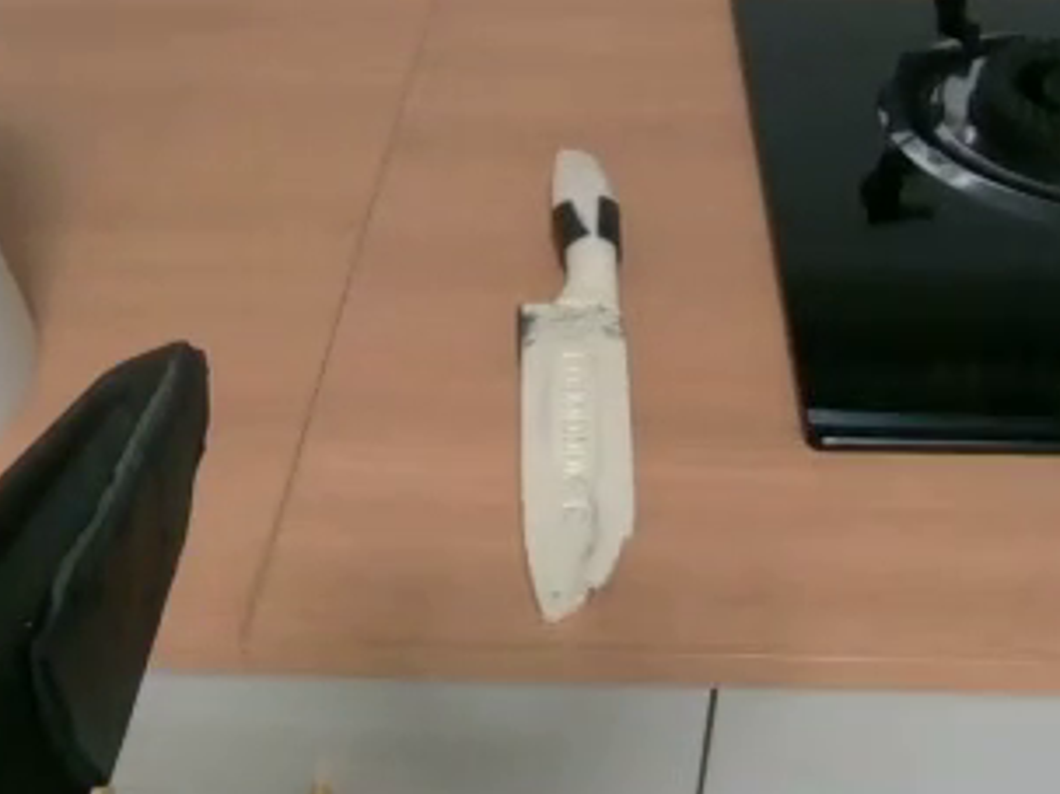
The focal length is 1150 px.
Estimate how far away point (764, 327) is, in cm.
49.5
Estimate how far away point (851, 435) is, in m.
0.441
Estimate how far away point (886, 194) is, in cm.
56.5
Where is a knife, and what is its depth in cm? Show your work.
Location: (568, 330)
Endpoints: (524, 388), (629, 383)
Size in the image = sqrt((629 - 524)**2 + (388 - 383)**2) = 105 px
Actual size ~ 4.1 cm
Depth = focal length * actual size / size in the image = 1150 * 4.1 / 105 = 44.9 cm
